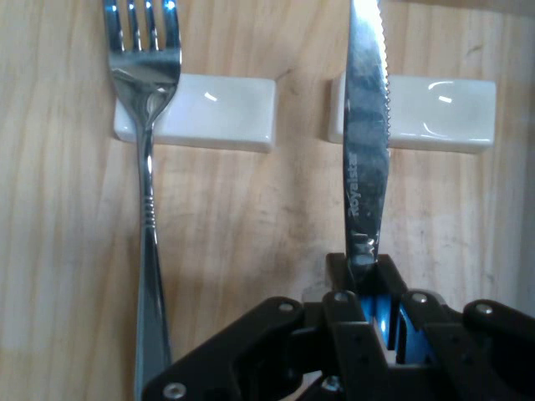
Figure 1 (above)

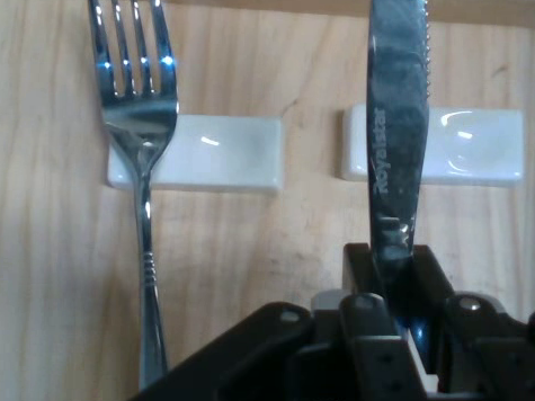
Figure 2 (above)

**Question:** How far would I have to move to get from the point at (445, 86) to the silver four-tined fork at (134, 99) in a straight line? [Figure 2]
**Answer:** ~14.1 cm

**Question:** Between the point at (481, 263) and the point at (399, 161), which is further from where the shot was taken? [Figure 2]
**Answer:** the point at (481, 263)

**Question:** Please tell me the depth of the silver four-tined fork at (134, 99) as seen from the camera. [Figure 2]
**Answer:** ~29.1 cm

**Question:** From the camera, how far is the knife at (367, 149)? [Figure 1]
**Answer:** ~16.8 cm

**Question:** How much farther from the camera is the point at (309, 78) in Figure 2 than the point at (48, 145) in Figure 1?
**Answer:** 6.0 cm

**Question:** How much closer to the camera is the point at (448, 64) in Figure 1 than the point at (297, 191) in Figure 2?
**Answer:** 4.9 cm

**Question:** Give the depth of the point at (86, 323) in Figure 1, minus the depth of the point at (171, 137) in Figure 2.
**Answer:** -4.9 cm

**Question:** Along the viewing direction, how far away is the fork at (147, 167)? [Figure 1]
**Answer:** ~23.3 cm

